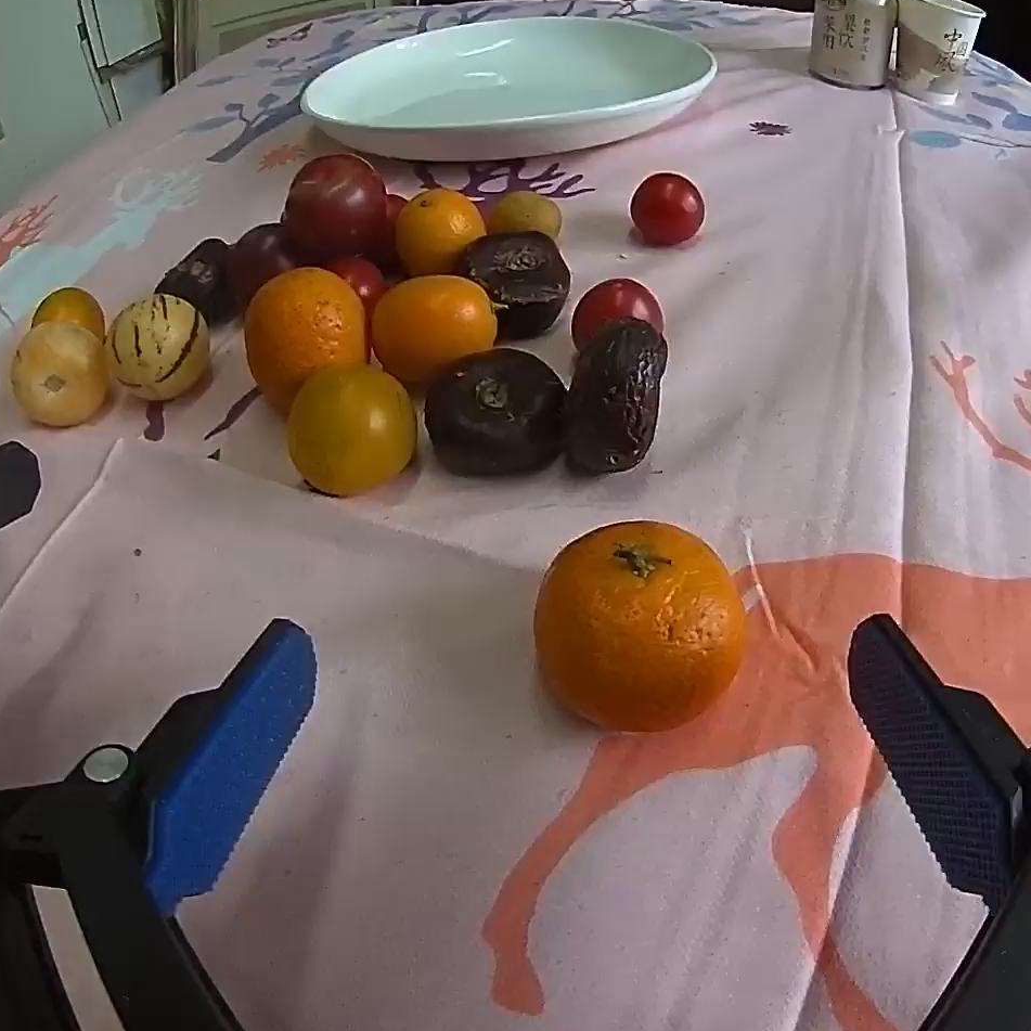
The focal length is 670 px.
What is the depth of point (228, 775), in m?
0.07
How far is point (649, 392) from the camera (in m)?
0.17
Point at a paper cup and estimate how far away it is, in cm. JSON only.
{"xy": [938, 27], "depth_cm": 36.9}
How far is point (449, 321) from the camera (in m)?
0.20
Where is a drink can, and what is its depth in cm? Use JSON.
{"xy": [853, 8], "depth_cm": 38.7}
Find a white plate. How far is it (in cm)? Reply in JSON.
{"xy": [540, 86], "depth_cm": 40.4}
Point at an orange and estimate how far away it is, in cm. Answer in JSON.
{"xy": [636, 619], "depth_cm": 12.1}
